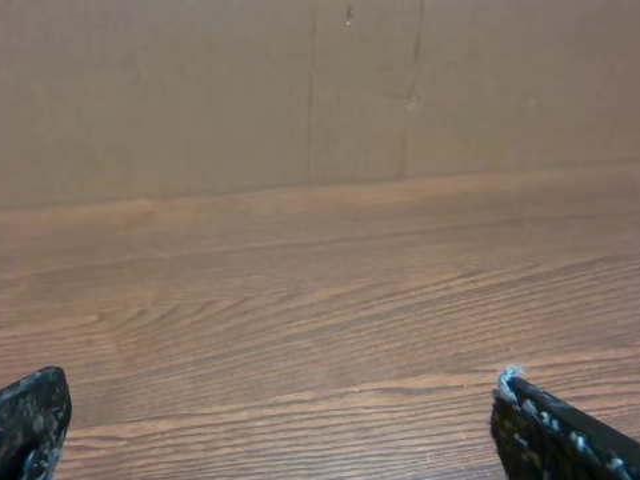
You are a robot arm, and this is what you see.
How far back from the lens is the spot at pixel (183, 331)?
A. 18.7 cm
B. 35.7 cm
B. 35.7 cm
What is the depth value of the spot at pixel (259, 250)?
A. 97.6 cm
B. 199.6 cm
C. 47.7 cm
C. 47.7 cm
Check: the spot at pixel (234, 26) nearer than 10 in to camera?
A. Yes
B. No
B. No
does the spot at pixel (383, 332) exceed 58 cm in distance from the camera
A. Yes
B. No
B. No
